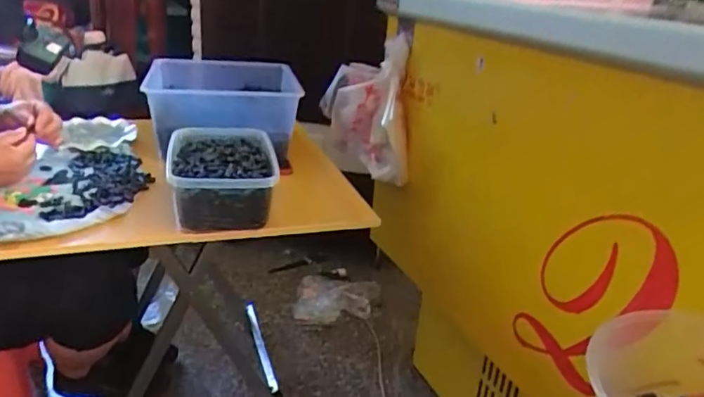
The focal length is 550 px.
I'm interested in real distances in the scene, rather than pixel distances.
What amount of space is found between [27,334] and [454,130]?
84.7 cm

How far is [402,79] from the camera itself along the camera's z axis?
103.1cm

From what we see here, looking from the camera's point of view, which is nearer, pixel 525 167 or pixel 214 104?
pixel 214 104

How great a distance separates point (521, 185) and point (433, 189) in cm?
20.0

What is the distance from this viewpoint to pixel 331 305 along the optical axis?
4.563 ft

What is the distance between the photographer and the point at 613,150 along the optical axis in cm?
111.6

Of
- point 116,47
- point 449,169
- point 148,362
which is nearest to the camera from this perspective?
point 148,362

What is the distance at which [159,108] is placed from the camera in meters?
1.008

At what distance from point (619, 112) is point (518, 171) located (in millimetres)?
237

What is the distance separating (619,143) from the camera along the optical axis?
3.631 feet

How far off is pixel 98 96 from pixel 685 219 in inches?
63.22

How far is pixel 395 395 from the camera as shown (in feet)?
4.075

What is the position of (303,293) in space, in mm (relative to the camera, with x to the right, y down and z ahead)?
(-135, 266, 1537)

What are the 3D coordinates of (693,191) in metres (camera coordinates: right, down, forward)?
(0.693, -0.015, 1.110)

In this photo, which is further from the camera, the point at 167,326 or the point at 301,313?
the point at 301,313

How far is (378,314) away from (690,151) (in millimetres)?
858

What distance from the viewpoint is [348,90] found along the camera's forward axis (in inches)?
41.91

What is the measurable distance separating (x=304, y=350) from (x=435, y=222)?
0.459 meters

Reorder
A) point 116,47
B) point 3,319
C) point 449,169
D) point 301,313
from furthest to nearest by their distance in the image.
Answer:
point 116,47
point 301,313
point 449,169
point 3,319

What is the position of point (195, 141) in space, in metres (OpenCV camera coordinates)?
(-0.266, -0.096, 0.930)

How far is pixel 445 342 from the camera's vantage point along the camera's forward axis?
1394mm

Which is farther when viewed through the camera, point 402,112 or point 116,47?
point 116,47

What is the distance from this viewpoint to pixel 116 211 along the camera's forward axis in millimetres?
837
